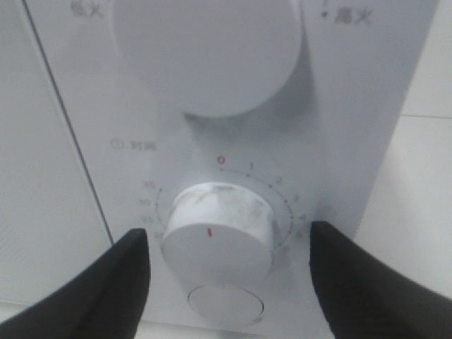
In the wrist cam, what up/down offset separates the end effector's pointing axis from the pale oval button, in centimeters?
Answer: 4.7 cm down
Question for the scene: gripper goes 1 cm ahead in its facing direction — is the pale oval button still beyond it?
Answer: Yep
